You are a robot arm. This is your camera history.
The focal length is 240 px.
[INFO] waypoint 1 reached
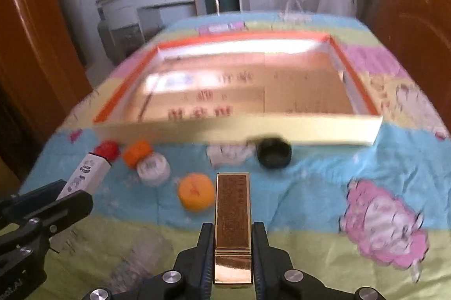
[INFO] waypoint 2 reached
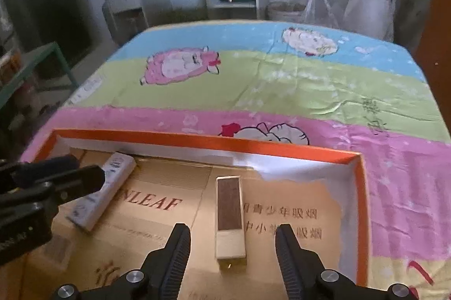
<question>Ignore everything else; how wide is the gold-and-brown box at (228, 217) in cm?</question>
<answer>1.7</answer>
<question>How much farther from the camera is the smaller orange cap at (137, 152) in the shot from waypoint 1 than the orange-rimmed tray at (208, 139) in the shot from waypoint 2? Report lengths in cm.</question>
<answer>3.2</answer>
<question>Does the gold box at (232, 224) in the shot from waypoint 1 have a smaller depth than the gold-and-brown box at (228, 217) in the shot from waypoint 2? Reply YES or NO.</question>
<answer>YES.</answer>
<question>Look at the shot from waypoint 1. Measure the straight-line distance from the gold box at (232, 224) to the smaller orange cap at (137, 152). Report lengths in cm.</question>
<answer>13.5</answer>
